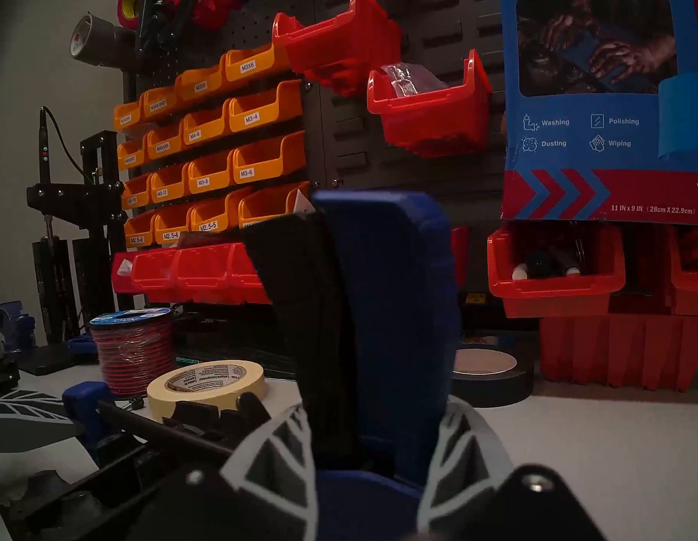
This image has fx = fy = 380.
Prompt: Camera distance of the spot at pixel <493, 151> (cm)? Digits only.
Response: 46

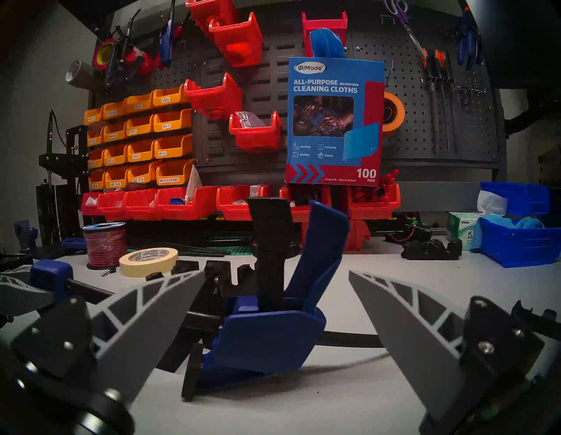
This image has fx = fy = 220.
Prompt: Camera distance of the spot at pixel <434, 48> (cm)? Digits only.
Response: 50

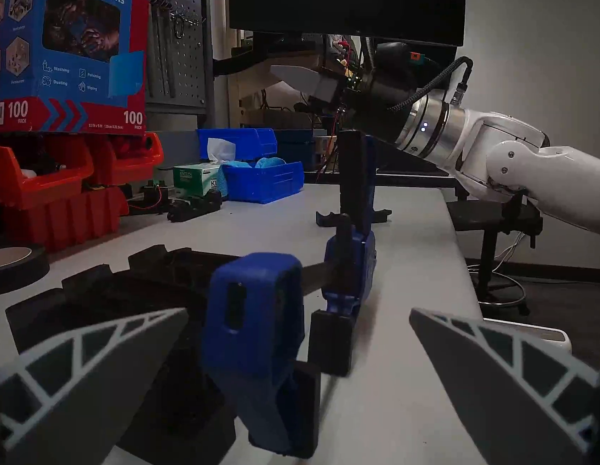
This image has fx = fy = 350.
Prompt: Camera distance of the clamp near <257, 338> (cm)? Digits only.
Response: 9

